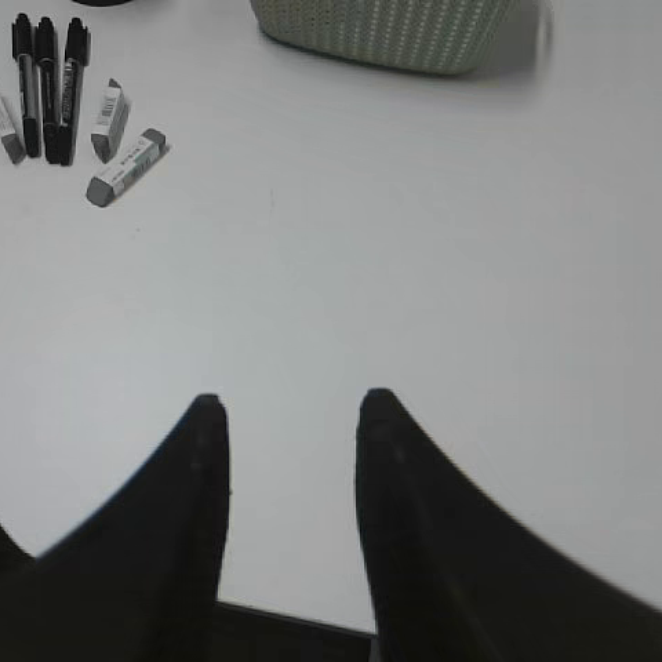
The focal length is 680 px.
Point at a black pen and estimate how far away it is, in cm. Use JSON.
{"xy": [77, 35], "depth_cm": 47.9}
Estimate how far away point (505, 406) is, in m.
0.354
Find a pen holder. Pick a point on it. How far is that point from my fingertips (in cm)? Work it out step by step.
Where the fingertips would meet: at (296, 447), depth ≈ 12.1 cm
Pen holder: at (418, 35), depth ≈ 45.3 cm
Ahead = object depth - fingertip depth = 45.3 - 12.1 = 33.2 cm
Right of the fingertips ≈ 7.8 cm
Down from the fingertips ≈ -20.6 cm
Distance = √(ahead² + right² + down²) = √(33.2² + 7.8² + (-20.6)²) = 39.8 cm
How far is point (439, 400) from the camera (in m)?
0.354
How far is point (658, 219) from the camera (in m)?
0.424
